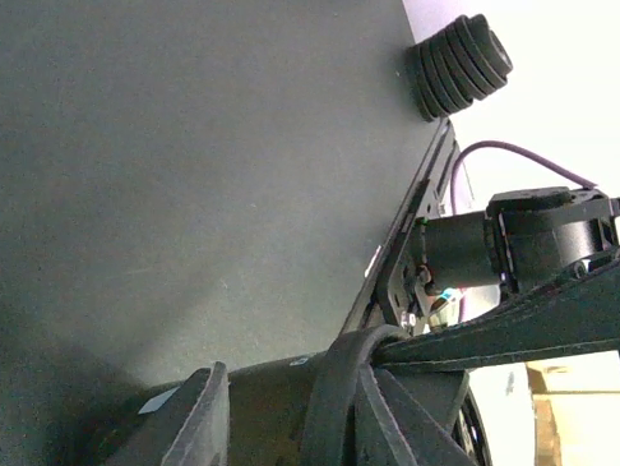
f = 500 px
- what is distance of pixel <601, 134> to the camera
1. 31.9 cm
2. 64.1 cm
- 2
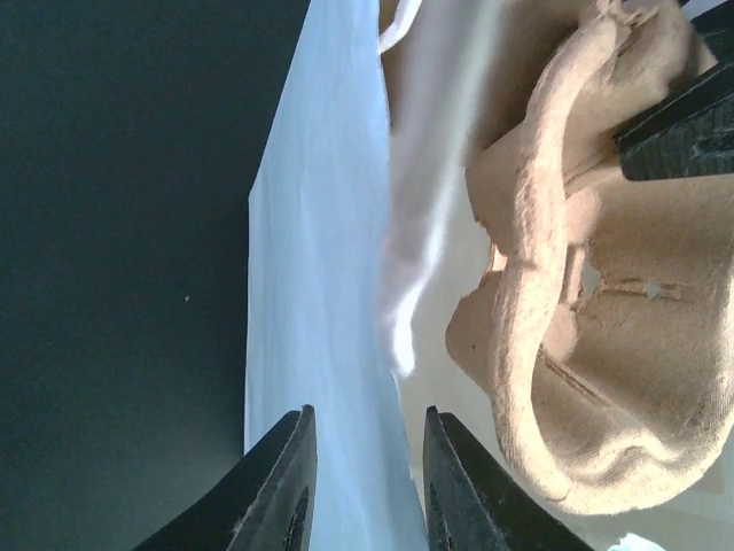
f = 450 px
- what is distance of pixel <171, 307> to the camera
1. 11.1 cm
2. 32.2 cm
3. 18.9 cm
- 2
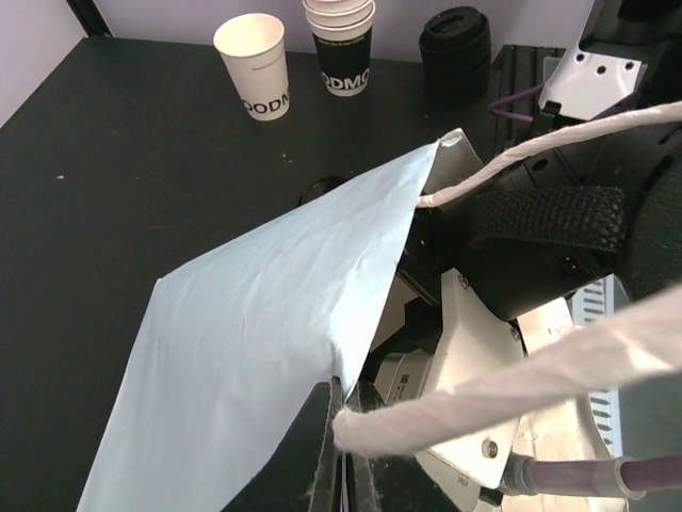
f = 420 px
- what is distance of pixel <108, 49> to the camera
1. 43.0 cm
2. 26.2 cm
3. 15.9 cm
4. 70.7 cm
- 4
